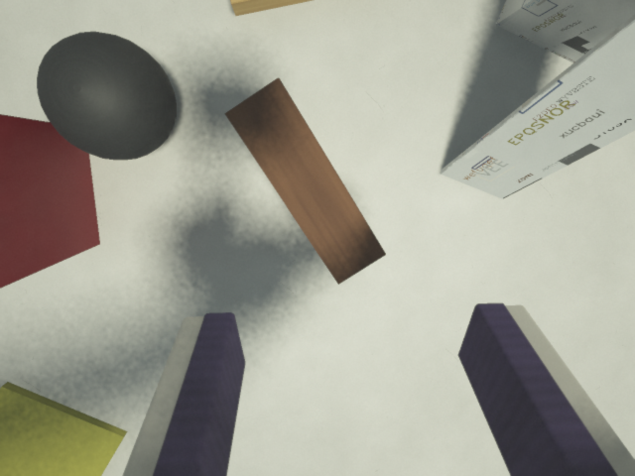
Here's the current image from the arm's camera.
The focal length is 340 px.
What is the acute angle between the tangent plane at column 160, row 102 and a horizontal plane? roughly 67°
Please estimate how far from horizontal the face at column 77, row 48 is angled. roughly 36°
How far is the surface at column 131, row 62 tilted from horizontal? roughly 51°
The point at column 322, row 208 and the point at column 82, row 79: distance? roughly 0.13 m
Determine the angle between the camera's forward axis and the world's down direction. roughly 14°
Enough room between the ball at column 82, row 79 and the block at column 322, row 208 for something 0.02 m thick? yes
